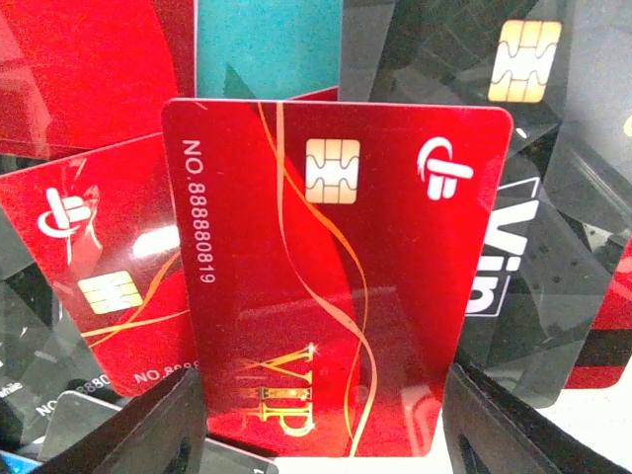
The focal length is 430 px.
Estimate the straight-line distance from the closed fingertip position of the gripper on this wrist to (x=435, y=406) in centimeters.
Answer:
2.4

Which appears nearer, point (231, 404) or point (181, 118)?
point (181, 118)

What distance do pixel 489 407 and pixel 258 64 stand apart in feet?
0.230

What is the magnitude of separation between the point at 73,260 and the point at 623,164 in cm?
10.2

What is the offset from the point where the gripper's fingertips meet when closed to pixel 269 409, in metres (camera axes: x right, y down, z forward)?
(-0.014, 0.004, 0.001)

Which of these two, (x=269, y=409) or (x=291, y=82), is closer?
(x=291, y=82)

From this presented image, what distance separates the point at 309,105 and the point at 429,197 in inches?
1.00

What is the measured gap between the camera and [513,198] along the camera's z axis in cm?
7.4

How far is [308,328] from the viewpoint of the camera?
0.278 ft

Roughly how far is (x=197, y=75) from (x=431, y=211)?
4.5cm

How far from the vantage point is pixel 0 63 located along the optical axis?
2.76 inches

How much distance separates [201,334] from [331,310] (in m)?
0.027

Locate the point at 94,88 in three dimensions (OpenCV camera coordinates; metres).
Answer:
(-0.037, -0.025, 0.071)

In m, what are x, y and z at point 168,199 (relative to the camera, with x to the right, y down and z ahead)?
(-0.027, -0.007, 0.077)

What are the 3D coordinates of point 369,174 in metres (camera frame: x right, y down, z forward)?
(0.009, -0.010, 0.070)

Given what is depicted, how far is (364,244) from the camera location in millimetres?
76

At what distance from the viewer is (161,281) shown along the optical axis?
8.3cm

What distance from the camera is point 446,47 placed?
65 millimetres

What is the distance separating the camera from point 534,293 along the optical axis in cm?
8.2

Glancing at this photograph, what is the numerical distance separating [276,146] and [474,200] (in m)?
0.035

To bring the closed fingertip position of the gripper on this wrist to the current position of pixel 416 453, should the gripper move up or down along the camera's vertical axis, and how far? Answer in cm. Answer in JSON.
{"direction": "down", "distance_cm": 1.8}

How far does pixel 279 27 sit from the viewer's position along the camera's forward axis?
66 mm

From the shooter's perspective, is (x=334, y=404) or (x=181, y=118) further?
(x=334, y=404)

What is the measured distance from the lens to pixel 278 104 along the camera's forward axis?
6.6cm

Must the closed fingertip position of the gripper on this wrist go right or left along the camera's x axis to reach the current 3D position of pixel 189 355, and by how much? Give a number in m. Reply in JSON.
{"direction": "left", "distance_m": 0.030}
